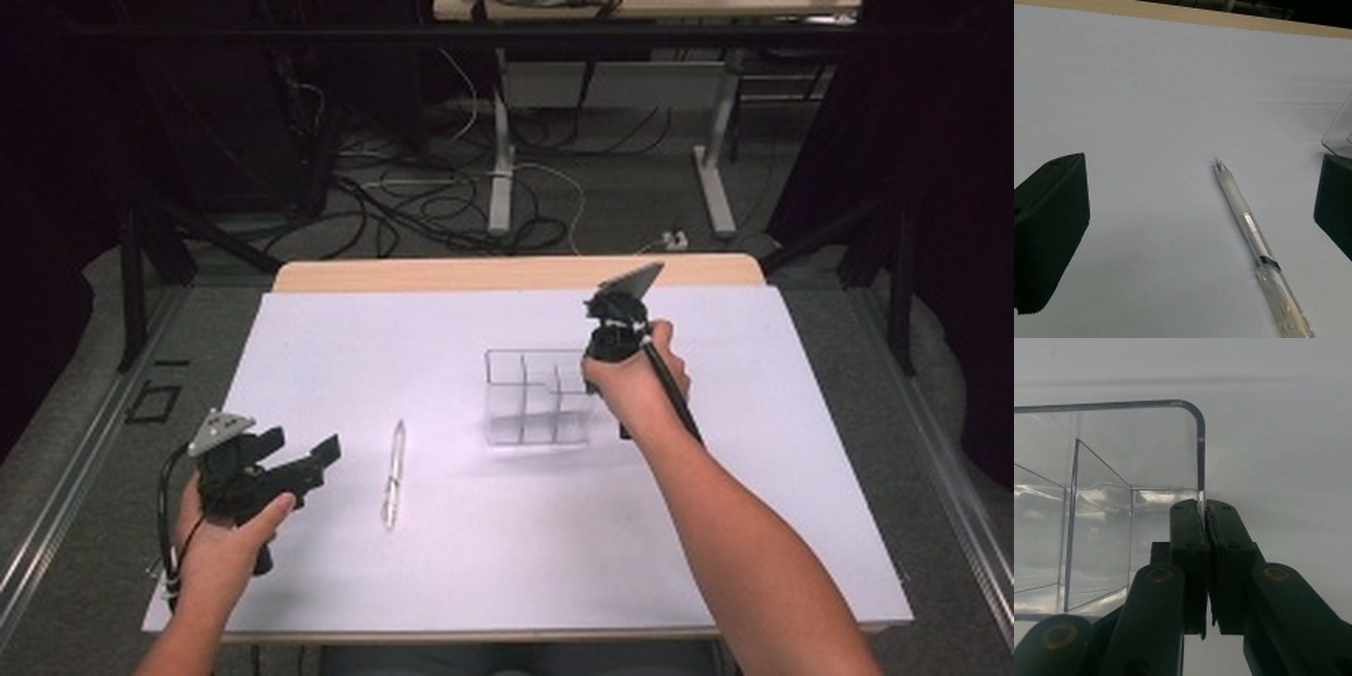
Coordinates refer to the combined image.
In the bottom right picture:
[INFO] range to point column 1214, row 520: 0.093 metres
[INFO] 3D distance between point column 1221, row 395 and point column 1244, row 625: 0.133 metres
[INFO] depth reading for point column 1221, row 395: 0.174 metres
[INFO] closer one (point column 1228, row 479, point column 1289, row 612): point column 1289, row 612
[INFO] point column 1244, row 625 distance to camera: 0.078 metres
